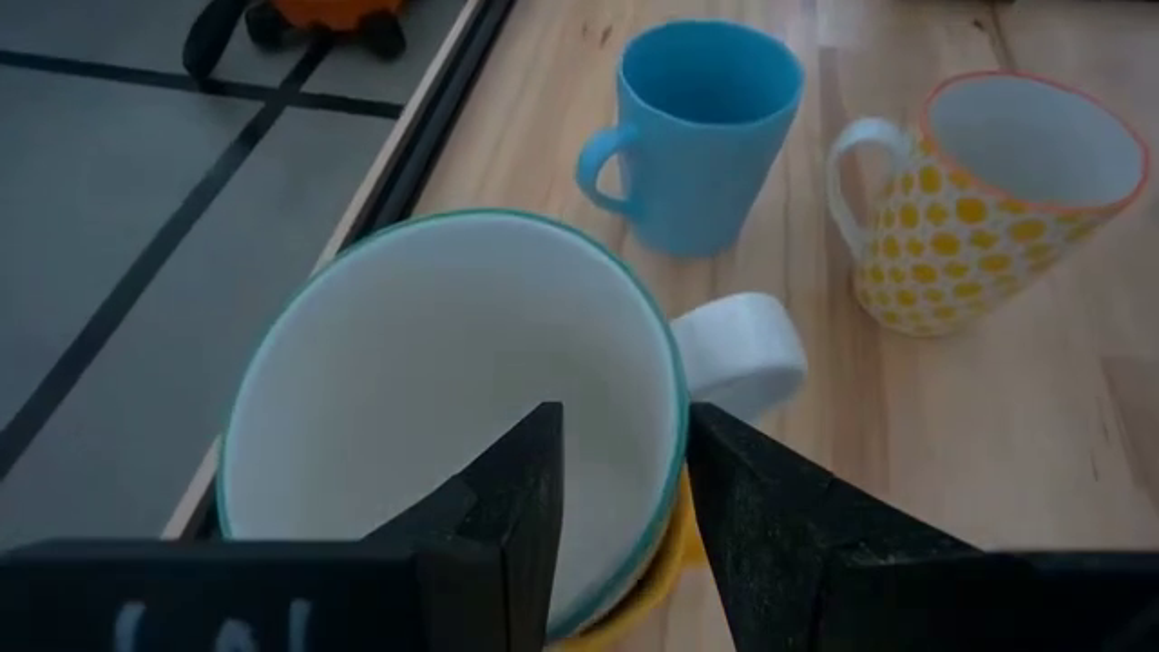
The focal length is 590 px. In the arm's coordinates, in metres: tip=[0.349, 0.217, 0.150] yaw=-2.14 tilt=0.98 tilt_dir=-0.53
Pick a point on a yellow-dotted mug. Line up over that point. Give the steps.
Yellow-dotted mug: at (971, 216)
Where the gripper would land: (633, 611)
Offset right in the picture ≈ 0.140 m
Offset up in the picture ≈ 0.124 m
Picture right, in the arm's axes = (cos(yaw), sin(yaw)) = (cos(-2.14), sin(-2.14)) = (-0.539, -0.842)
Picture up, in the arm's axes = (-sin(yaw), cos(yaw)) = (0.842, -0.539)
Move = offset right * picture right + offset up * picture up = 0.140 * (-0.539, -0.842) + 0.124 * (0.842, -0.539) = (0.029, -0.185) m
Goal = tip + move = (0.349, 0.217) + (0.029, -0.185) = (0.378, 0.032) m
Length of the move = sqrt(0.029^2 + (-0.185)^2) = 0.187 m
Lined up to begin with (within 0.02 m)? 0.187 >= 0.02, so no
